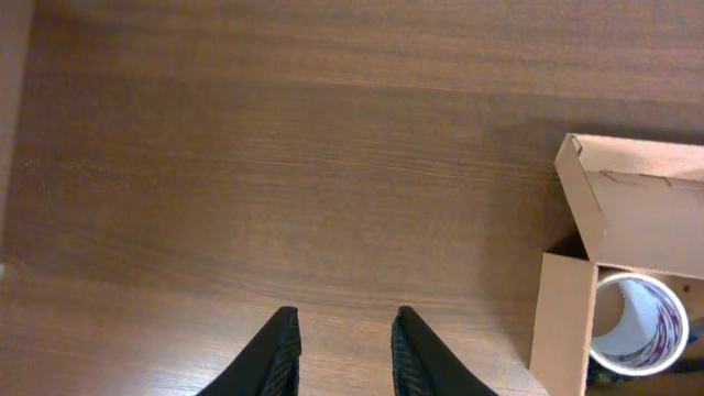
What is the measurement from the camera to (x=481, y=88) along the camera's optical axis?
42.0 cm

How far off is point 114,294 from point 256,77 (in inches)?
13.16

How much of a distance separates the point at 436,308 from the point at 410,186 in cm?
14.4

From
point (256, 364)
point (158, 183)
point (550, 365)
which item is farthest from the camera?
point (158, 183)

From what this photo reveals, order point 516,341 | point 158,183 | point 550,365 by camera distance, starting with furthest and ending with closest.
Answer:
point 158,183
point 516,341
point 550,365

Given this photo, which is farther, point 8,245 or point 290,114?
point 8,245

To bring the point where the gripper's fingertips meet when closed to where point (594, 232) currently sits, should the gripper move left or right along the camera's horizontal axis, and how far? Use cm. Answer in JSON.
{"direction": "right", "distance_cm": 20.3}

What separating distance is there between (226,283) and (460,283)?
282mm

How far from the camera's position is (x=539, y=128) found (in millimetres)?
409

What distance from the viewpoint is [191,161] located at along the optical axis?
0.457 m

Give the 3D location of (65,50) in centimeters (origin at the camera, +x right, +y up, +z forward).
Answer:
(-40.0, 20.6, 48.9)

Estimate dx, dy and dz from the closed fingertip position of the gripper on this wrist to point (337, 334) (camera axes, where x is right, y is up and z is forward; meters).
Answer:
(-0.019, -0.127, 0.326)

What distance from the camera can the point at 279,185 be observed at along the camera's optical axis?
44.1 cm

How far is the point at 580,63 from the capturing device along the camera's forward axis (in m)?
0.409

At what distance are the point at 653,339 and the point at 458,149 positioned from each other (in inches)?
10.40

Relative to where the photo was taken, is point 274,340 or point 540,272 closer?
point 274,340

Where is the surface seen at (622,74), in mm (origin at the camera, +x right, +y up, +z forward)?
(305, 142, 402)

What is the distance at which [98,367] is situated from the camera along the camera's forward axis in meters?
0.454

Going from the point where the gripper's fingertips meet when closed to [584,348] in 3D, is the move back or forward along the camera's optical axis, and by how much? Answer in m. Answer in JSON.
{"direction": "forward", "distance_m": 0.205}

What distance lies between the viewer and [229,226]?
0.445 metres

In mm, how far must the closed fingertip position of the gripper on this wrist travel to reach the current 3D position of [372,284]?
333

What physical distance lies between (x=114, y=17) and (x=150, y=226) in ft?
0.959

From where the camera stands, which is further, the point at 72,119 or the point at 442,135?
the point at 72,119

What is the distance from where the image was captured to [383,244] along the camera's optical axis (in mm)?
422

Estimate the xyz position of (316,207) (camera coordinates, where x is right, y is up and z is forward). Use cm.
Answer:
(-4.6, -1.0, 43.4)

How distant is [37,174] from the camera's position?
18.98 inches

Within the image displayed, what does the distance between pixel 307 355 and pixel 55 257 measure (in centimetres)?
36.2
